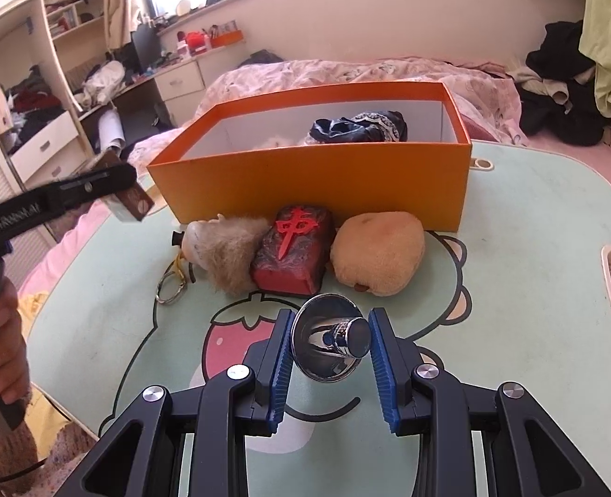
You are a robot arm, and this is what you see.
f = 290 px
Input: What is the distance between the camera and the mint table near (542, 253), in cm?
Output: about 14.4 cm
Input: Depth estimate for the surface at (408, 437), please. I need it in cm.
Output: about 10.2 cm
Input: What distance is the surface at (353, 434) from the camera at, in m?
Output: about 0.110 m
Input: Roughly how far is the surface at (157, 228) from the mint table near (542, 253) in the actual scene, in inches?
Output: about 13.0 in
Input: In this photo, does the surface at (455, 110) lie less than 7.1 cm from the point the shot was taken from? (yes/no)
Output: no
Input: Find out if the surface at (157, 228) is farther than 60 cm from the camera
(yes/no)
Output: no
